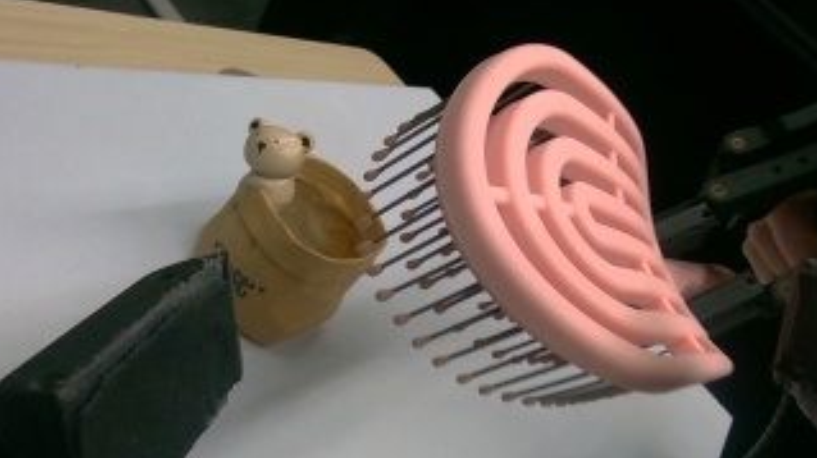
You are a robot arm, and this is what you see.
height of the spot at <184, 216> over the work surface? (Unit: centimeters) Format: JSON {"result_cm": 0.0}
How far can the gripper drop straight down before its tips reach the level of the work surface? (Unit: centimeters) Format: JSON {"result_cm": 19.6}
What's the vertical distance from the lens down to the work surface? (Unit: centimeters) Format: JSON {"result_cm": 25.3}
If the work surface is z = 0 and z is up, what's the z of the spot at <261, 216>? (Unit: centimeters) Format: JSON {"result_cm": 7.2}
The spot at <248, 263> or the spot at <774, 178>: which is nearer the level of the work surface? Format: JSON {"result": "spot at <248, 263>"}
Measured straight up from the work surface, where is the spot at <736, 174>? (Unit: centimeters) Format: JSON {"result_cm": 22.3}
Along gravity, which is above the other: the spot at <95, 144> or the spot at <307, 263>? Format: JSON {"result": "spot at <307, 263>"}
